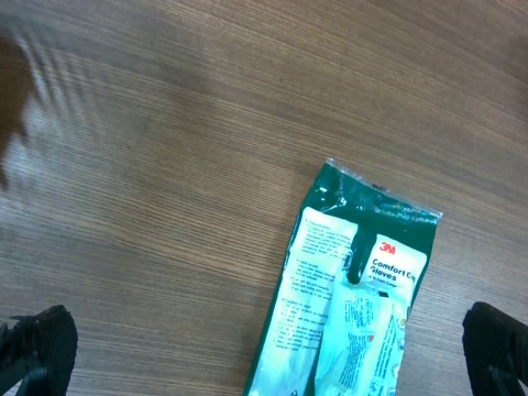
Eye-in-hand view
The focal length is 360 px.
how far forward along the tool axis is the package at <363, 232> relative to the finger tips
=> The package at <363, 232> is 200 millimetres ahead.
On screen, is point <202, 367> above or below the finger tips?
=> Point <202, 367> appears below the finger tips in the photo.
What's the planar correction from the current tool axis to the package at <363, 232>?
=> Move the gripper 75 millimetres right and 93 millimetres down.
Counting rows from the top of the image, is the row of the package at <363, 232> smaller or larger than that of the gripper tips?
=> The row number is smaller for the package at <363, 232>.
